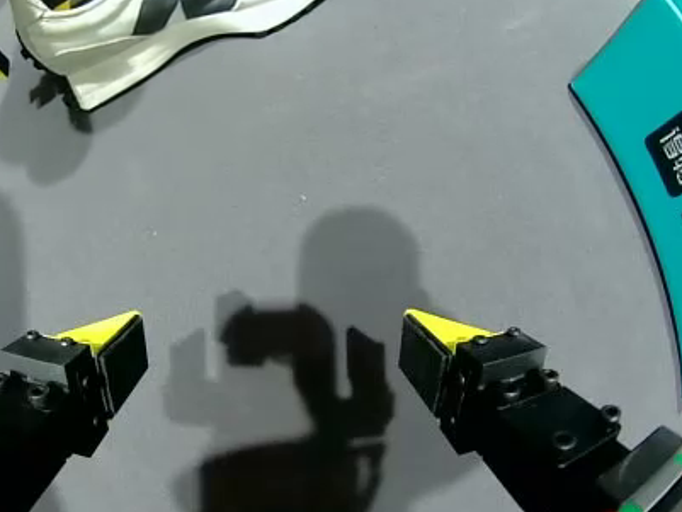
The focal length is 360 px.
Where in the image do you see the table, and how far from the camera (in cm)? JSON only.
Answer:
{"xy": [402, 138], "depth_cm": 23.4}

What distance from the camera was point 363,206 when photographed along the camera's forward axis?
225 mm

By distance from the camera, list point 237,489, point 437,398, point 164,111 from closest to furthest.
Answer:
1. point 437,398
2. point 237,489
3. point 164,111

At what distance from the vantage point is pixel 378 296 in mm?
219

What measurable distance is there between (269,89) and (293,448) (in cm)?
24.1

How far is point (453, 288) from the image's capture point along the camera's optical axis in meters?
0.224

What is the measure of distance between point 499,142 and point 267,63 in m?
0.182

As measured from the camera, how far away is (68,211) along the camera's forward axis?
205mm

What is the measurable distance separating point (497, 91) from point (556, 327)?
184 mm

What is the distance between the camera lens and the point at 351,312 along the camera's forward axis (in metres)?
0.216

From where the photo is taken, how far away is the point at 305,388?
0.680 ft

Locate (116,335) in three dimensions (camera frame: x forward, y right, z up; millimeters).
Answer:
(83, -59, -24)

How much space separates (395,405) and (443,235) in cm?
11.0

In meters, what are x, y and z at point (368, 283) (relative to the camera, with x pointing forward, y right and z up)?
(0.219, 0.017, -0.017)

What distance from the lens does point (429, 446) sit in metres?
0.209

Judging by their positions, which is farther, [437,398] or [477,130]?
[477,130]

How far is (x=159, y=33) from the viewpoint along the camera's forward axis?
0.193 m

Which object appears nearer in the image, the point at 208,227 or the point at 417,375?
the point at 417,375
